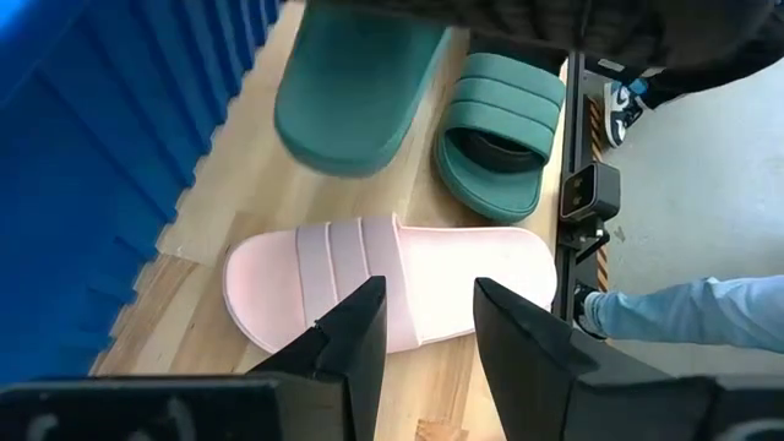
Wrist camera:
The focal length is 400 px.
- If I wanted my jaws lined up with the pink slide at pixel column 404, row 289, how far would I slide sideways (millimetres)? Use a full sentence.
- I need to move sideways to line up with the pink slide at pixel column 404, row 289, and the move is 5 millimetres to the left.
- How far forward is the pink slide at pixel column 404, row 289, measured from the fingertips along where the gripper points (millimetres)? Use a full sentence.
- To be level with the pink slide at pixel column 404, row 289, the gripper must still advance 127 millimetres.
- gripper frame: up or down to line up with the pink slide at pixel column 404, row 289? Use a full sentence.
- To aim directly at the pink slide at pixel column 404, row 289, the end effector must shift, in its own frame, down.
